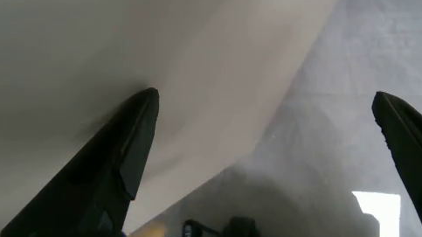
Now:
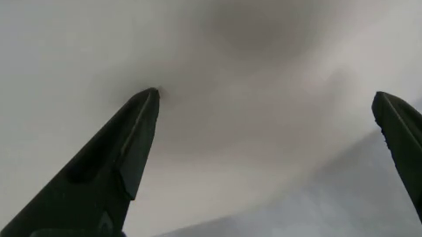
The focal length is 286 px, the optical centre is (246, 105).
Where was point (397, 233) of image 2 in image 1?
[286, 102]
